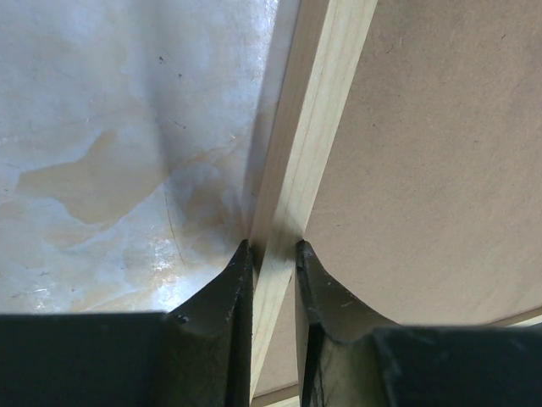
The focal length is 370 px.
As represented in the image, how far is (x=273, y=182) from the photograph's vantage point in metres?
0.128

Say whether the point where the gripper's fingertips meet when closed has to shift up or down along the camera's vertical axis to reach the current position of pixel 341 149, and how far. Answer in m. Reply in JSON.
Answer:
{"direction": "up", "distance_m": 0.039}

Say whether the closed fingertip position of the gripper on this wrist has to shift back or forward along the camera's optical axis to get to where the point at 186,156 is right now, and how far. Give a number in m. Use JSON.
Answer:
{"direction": "back", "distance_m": 0.030}

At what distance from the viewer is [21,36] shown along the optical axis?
85 mm

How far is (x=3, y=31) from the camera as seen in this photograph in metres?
0.083

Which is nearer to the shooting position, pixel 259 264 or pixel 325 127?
pixel 325 127

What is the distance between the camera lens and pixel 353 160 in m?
0.139

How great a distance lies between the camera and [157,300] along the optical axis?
5.95 inches

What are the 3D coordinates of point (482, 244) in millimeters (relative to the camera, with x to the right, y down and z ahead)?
(130, 25, 222)

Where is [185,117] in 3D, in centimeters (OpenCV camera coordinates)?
(-2.6, -2.6, 11.2)

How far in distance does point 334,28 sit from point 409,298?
17.9 centimetres

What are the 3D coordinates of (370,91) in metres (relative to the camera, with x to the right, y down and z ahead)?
(0.034, -0.038, 0.124)

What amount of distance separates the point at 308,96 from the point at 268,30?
22 millimetres

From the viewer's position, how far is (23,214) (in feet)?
0.358

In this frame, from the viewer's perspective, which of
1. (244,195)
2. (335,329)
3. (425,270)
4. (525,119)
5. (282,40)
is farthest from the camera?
(425,270)

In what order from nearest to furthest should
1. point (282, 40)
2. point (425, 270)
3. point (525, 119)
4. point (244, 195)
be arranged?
1. point (282, 40)
2. point (244, 195)
3. point (525, 119)
4. point (425, 270)

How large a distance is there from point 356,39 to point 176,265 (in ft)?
0.337

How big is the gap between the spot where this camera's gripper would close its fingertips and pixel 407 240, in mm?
78

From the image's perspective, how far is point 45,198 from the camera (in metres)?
0.109

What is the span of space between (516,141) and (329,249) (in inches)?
4.19

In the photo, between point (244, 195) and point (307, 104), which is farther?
point (244, 195)

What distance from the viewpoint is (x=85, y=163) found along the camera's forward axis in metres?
0.108

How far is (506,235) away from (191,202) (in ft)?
0.671

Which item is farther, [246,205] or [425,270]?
[425,270]

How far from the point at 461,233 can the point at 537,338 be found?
0.191 m

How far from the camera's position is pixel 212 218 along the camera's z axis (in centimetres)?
13.8

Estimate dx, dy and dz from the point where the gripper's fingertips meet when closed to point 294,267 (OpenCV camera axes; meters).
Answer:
(0.007, 0.007, 0.000)
